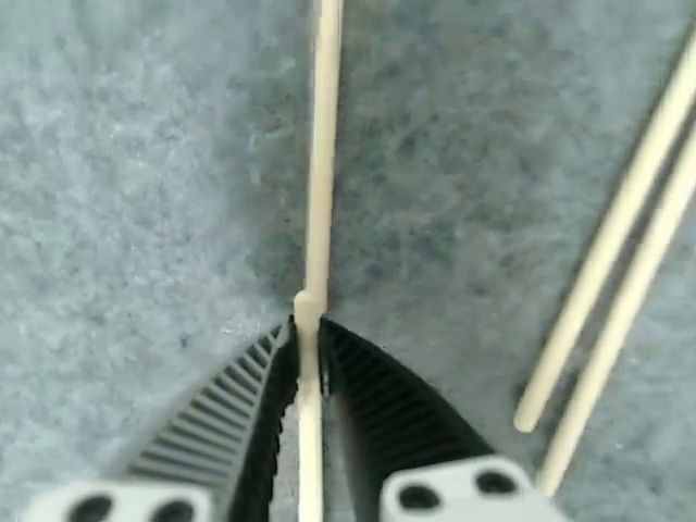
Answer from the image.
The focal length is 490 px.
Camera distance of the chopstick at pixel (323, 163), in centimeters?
12.2

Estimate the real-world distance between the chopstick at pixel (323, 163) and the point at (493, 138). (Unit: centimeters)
4.2

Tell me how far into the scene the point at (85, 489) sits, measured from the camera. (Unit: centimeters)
7.1

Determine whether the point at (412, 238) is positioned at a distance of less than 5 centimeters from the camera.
No

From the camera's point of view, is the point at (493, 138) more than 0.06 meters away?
Yes

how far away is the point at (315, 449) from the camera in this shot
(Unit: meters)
0.134

